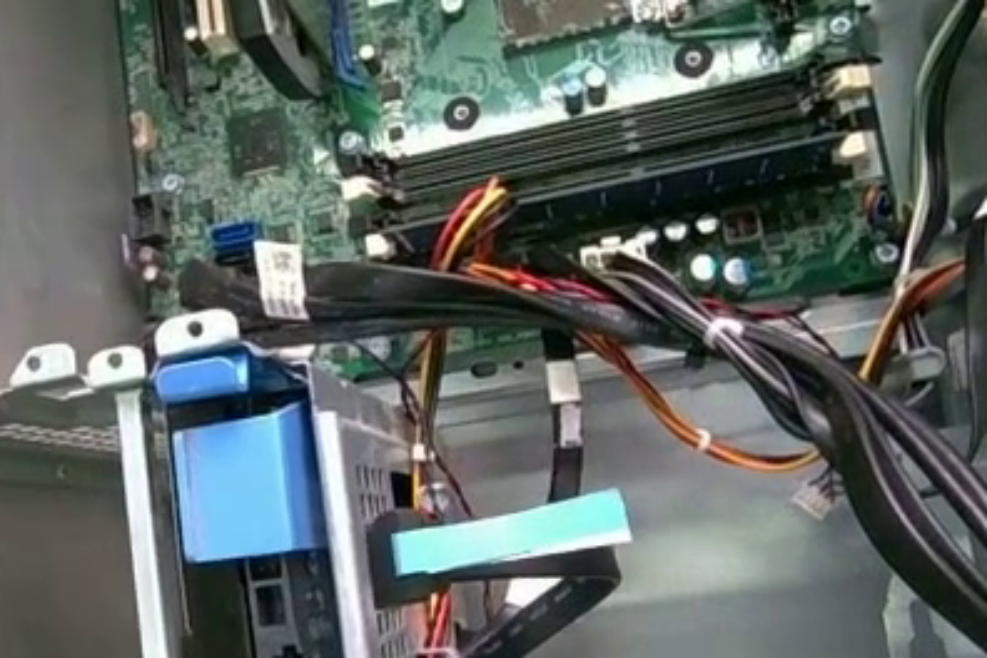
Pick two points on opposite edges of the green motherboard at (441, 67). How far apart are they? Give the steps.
Real size ≈ 24.4 cm
Endpoints: (128, 76), (861, 57)
Apparent size = √((861 − 128)² + (76 − 57)²) = 733 px
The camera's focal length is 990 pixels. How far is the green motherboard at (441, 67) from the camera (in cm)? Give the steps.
Depth = focal length × real size / apparent size = 990 × 24.4 / 733 = 33.0 cm
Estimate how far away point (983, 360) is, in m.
0.218
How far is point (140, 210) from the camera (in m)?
0.347
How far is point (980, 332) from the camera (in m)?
0.219
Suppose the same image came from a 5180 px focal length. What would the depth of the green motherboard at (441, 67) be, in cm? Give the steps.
Depth = focal length × real size / apparent size = 5180 × 24.4 / 733 = 172.4 cm
